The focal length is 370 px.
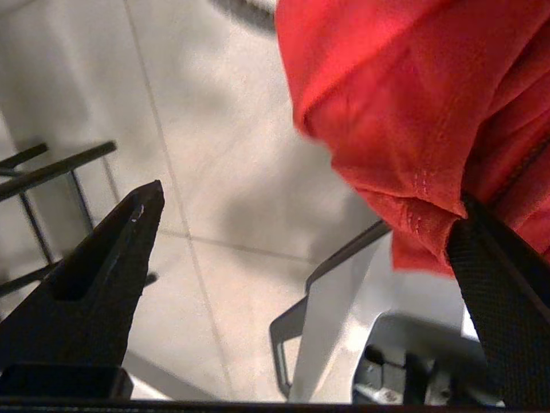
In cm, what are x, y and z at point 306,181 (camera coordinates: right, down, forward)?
(5.7, -4.5, 68.0)

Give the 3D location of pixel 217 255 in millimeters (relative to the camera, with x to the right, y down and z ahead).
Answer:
(-142, 120, 920)

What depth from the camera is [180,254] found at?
101.8 cm

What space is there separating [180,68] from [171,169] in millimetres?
244

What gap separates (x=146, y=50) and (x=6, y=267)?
110.0cm

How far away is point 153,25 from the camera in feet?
2.47

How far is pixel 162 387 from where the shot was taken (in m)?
1.31

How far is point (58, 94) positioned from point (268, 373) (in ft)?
3.18

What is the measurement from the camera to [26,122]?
4.050 ft

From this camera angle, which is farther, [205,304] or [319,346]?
[205,304]

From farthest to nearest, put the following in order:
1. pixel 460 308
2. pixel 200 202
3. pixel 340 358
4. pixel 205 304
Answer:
pixel 205 304 → pixel 200 202 → pixel 340 358 → pixel 460 308

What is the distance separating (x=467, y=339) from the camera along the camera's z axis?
1.052 feet

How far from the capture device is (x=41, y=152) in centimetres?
121.8

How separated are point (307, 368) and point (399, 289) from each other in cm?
16.7

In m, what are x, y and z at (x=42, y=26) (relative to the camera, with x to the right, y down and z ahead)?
(-0.605, -0.468, 0.962)

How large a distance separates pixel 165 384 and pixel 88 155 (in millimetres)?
855

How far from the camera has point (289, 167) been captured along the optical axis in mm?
692

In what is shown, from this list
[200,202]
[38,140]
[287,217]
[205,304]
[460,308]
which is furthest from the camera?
[38,140]

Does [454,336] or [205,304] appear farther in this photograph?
[205,304]

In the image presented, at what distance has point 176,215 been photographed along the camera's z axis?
95.7cm

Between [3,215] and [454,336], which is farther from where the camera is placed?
[3,215]

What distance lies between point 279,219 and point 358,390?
0.40 m

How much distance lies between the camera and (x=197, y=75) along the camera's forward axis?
73.7 centimetres
